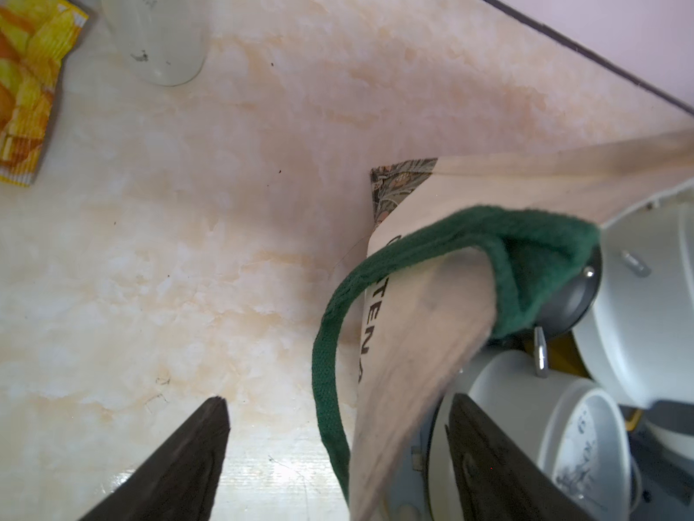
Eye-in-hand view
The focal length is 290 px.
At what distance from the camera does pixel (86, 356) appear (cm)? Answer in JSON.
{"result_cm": 20.0}
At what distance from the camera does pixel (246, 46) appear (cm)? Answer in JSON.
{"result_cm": 25.8}
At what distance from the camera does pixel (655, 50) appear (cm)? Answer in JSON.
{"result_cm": 49.3}
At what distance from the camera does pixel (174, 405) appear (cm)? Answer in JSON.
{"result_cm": 21.8}
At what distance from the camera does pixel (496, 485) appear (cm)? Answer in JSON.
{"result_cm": 6.6}
